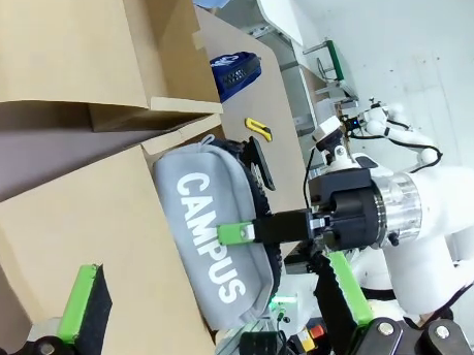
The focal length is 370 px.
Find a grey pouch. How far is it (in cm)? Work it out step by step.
Position in the image: (202, 188)
Edges: (189, 146), (248, 321)
Apparent span = √((248 - 189)² + (321 - 146)²) = 185 px
Physical span ≈ 20.9 cm
Depth = focal length · physical span / apparent span = 370 · 20.9 / 185 = 41.8 cm
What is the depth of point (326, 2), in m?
2.838
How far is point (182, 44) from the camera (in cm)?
56.2
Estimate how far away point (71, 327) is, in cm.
9.8
